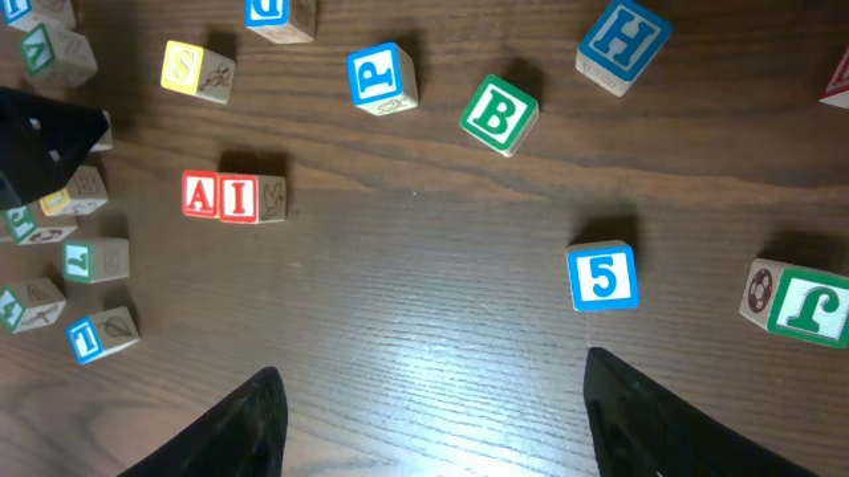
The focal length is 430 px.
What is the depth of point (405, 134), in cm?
26.3
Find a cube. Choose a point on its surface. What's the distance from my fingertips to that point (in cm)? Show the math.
Where the fingertips would meet: at (419, 394), depth ~ 9.5 cm
Cube: at (600, 263), depth ~ 20.8 cm
Ahead = object depth - fingertip depth = 20.8 - 9.5 = 11.3 cm
Right of the fingertips ~ 8.7 cm
Down from the fingertips ~ -2.2 cm
Straight-line distance = sqrt(ahead**2 + right**2 + down**2) = sqrt(11.3**2 + 8.7**2 + (-2.2)**2) = 14.4 cm
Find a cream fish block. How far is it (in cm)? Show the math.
Location: (199, 72)
Opposite edges: (192, 94), (204, 49)
Apparent size = sqrt((204 - 192)**2 + (94 - 49)**2) = 47 px
True size ~ 2.9 cm
Depth = focal length * true size / apparent size = 430 * 2.9 / 47 = 26.5 cm
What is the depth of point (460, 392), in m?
0.267
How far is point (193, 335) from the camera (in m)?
0.327
